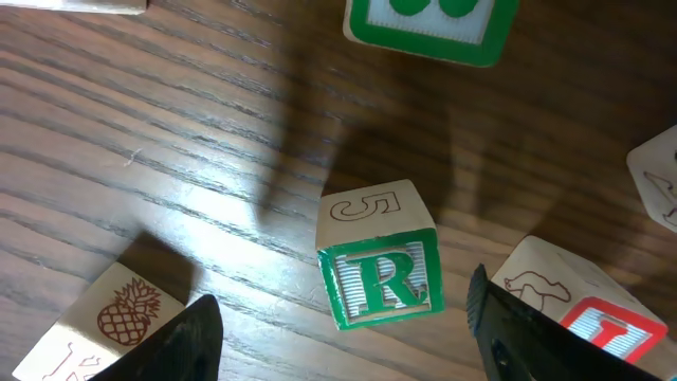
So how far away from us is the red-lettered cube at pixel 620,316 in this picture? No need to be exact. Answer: 9 cm
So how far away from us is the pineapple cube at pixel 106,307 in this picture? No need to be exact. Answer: 10 cm
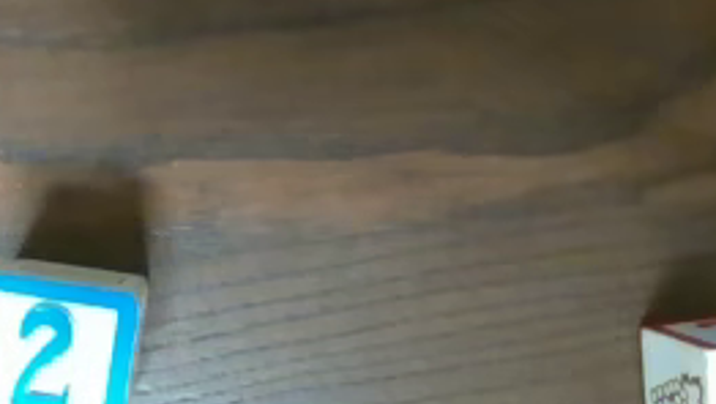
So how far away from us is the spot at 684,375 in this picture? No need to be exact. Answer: 19 cm
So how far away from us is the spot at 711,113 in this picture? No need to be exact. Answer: 21 cm
